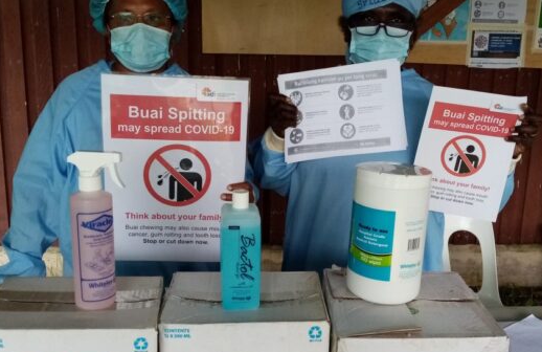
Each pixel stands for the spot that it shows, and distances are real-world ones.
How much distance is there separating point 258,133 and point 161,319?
271cm

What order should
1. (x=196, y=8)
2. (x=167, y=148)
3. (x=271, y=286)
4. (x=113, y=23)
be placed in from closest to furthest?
(x=271, y=286), (x=167, y=148), (x=113, y=23), (x=196, y=8)

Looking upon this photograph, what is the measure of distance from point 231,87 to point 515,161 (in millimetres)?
899

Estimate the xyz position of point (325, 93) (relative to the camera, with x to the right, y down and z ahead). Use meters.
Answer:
(0.16, -0.24, 1.51)

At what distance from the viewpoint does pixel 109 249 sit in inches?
36.1

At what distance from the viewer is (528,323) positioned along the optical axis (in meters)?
1.55

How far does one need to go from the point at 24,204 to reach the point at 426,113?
130cm

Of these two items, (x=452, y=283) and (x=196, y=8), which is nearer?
(x=452, y=283)

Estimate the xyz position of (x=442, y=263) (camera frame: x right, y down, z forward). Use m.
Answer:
(0.64, 0.32, 1.88)

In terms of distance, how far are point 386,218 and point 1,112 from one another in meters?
3.28

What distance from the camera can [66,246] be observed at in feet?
5.19

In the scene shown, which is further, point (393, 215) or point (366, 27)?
point (366, 27)

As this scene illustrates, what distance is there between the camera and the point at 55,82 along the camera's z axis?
3409mm

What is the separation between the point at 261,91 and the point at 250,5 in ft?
1.80

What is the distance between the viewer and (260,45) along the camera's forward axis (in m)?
3.34

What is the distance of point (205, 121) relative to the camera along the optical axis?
1321 mm

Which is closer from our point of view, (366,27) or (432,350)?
(432,350)

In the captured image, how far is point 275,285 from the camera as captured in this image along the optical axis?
3.33 feet

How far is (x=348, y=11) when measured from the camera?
181 centimetres

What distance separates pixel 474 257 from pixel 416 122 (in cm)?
242

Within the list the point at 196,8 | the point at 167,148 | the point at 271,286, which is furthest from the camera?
the point at 196,8

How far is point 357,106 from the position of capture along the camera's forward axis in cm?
152

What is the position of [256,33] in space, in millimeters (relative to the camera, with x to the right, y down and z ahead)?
(-91, -924, 3322)
